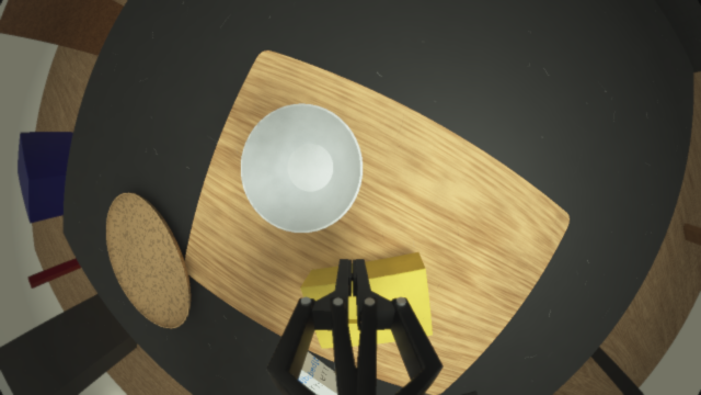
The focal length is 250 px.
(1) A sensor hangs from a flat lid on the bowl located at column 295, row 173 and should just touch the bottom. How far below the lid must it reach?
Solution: 3.4cm
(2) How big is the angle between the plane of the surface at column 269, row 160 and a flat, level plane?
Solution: 51°
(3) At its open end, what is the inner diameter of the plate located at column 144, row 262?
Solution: 18.8cm
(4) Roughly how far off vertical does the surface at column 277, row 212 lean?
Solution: 34°
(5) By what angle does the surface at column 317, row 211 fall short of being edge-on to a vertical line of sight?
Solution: 38°
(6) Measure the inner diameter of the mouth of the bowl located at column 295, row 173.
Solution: 9.1cm
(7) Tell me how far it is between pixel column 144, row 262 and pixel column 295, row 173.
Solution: 26.5cm
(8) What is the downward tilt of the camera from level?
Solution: 80°
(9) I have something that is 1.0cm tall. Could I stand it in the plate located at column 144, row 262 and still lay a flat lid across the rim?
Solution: Yes
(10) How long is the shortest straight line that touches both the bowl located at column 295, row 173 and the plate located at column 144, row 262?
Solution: 12.8cm
